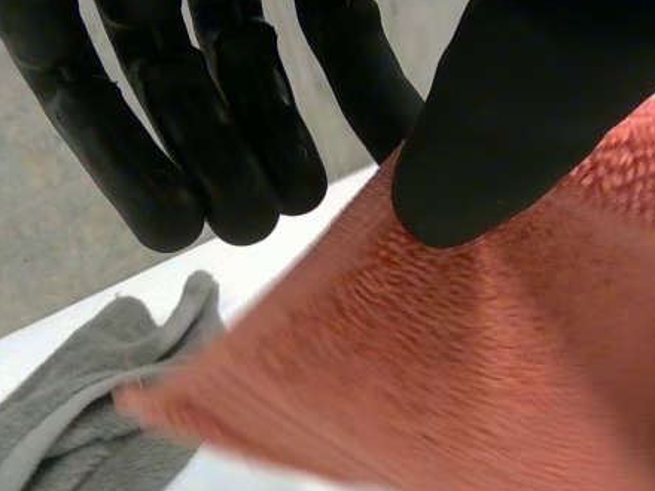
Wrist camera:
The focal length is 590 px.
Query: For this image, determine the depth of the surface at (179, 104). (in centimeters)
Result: The surface at (179, 104) sits 11.9 cm from the camera.
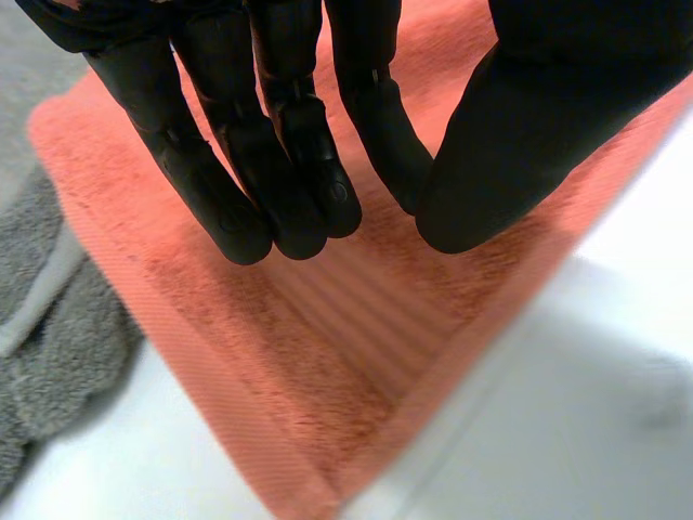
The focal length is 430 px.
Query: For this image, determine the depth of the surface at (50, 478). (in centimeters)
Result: The surface at (50, 478) sits 18.0 cm from the camera.
